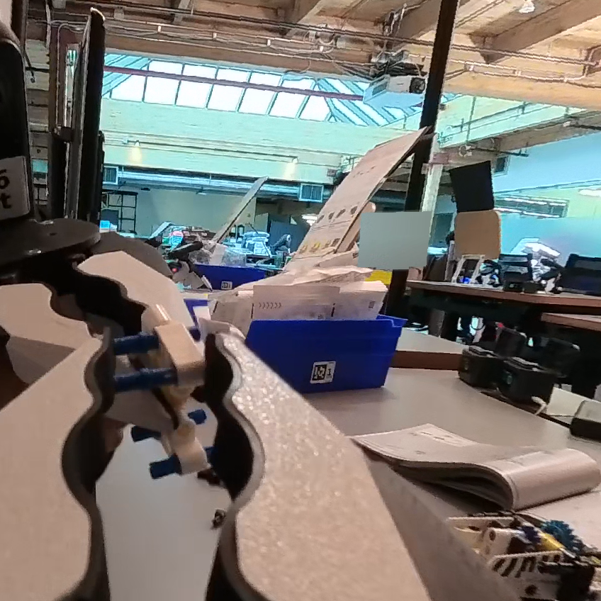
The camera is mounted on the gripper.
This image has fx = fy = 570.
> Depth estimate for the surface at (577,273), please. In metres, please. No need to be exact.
3.60 metres
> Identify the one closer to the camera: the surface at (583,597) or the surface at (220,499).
the surface at (583,597)
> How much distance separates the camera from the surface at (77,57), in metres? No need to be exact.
0.97 metres
